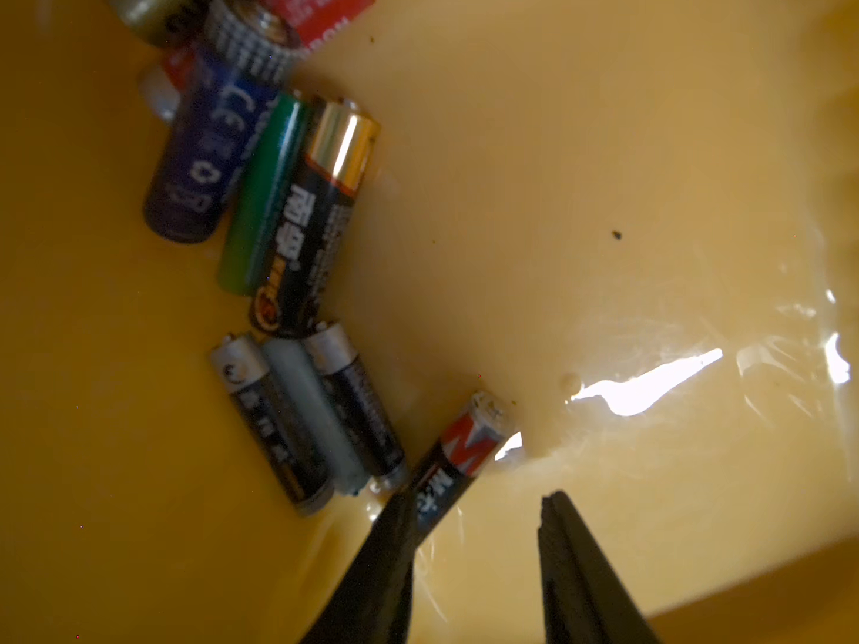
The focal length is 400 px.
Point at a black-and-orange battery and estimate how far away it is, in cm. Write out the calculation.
Location: (327, 175)
Edge pixels: (276, 335), (351, 101)
Size in pixels = sqrt((351 - 276)^2 + (335 - 101)^2) = 246 px
Physical size ≈ 5.0 cm
Distance from the camera = focal length * physical size / size in pixels = 400 * 5.0 / 246 = 8.1 cm
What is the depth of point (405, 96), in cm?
8.7
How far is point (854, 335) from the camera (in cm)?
9.7
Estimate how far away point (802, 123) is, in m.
0.086
